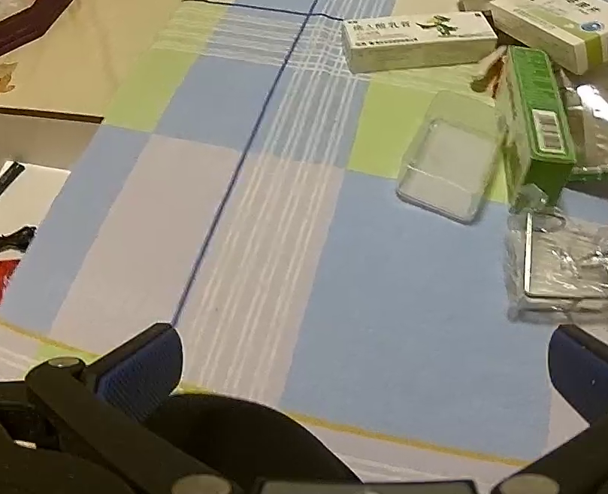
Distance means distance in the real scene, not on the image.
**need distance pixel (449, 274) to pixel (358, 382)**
8.9 centimeters

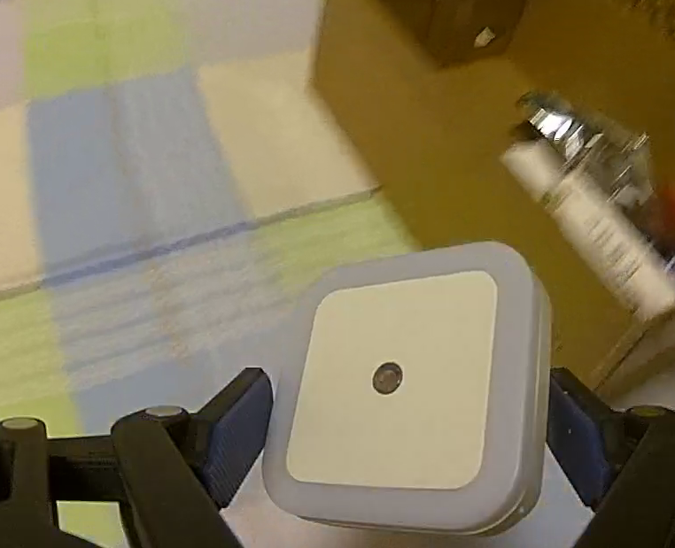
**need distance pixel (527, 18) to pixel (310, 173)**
26.4 centimeters

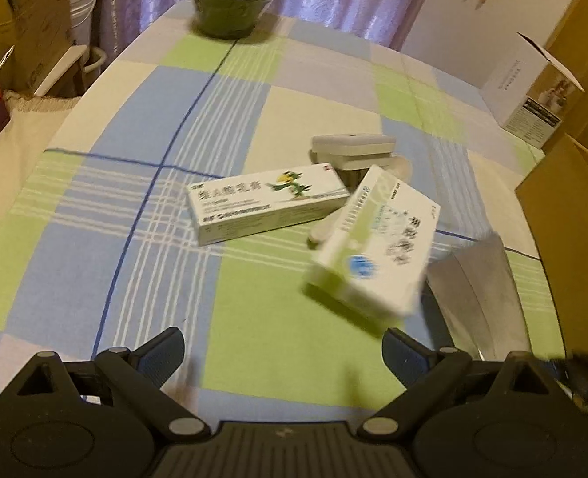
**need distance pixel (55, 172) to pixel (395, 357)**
29.7 centimeters

